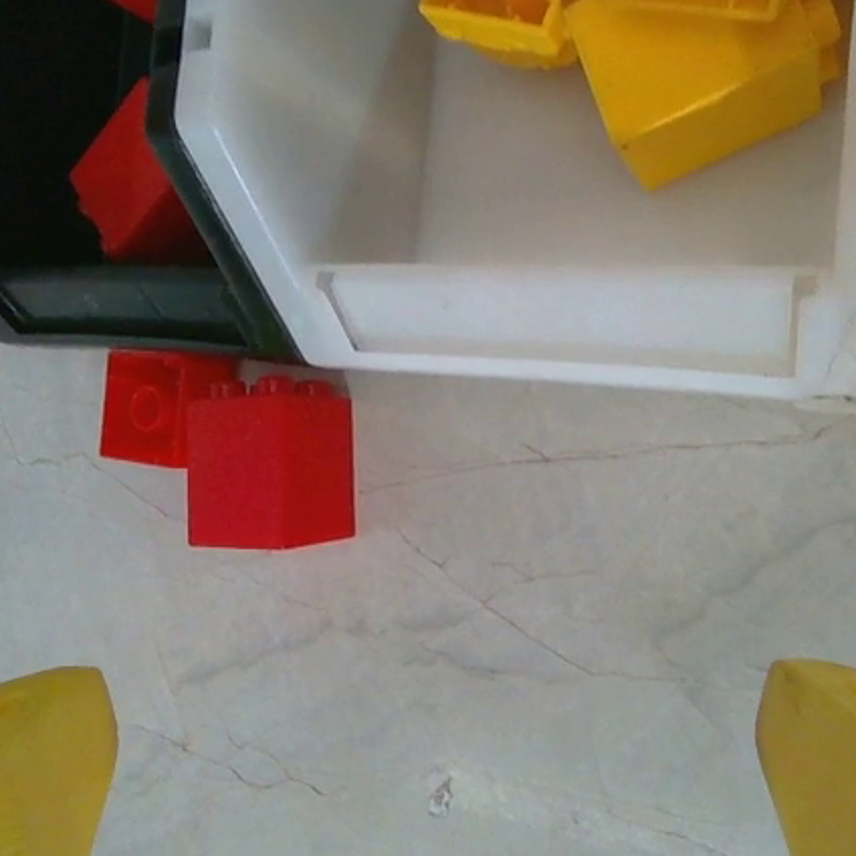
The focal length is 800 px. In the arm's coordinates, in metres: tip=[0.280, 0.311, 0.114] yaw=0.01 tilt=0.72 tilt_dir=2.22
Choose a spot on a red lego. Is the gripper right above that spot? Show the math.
Red lego: at (271, 449)
Where the gripper would land: (637, 596)
Offset right in the image ≈ -0.081 m
Offset up in the image ≈ 0.035 m
Image right, in the arm's axes = (cos(yaw), sin(yaw)) = (cos(0.01), sin(0.01)) = (1.000, 0.010)
Image up, in the arm's axes = (-sin(yaw), cos(yaw)) = (-0.010, 1.000)
Move = offset right × image right + offset up × image up = -0.081 × (1.000, 0.010) + 0.035 × (-0.010, 1.000) = (-0.081, 0.034) m
Target = tip + move = (0.280, 0.311) + (-0.081, 0.034) = (0.199, 0.345) m
Distance to move = √((-0.081)² + 0.034²) = 0.088 m
Lined up (within 0.02 m)? 0.088 ≥ 0.02, so no
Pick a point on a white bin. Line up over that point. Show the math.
White bin: at (437, 212)
Where the gripper would land: (637, 596)
Offset right in the image ≈ -0.046 m
Offset up in the image ≈ 0.095 m
Image right, in the arm's axes = (cos(yaw), sin(yaw)) = (cos(0.01), sin(0.01)) = (1.000, 0.010)
Image up, in the arm's axes = (-sin(yaw), cos(yaw)) = (-0.010, 1.000)
Move = offset right × image right + offset up × image up = -0.046 × (1.000, 0.010) + 0.095 × (-0.010, 1.000) = (-0.047, 0.095) m
Target = tip + move = (0.280, 0.311) + (-0.047, 0.095) = (0.233, 0.406) m
Distance to move = √((-0.047)² + 0.095²) = 0.106 m
Lined up already (within 0.02 m)? 0.106 ≥ 0.02, so no
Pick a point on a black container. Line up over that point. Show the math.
Black container: at (37, 59)
Where the gripper would land: (637, 596)
Offset right in the image ≈ -0.165 m
Offset up in the image ≈ 0.156 m
Image right, in the arm's axes = (cos(yaw), sin(yaw)) = (cos(0.01), sin(0.01)) = (1.000, 0.010)
Image up, in the arm's axes = (-sin(yaw), cos(yaw)) = (-0.010, 1.000)
Move = offset right × image right + offset up × image up = -0.165 × (1.000, 0.010) + 0.156 × (-0.010, 1.000) = (-0.167, 0.154) m
Target = tip + move = (0.280, 0.311) + (-0.167, 0.154) = (0.113, 0.465) m
Distance to move = √((-0.167)² + 0.154²) = 0.227 m
Lined up already (within 0.02 m)? 0.227 ≥ 0.02, so no
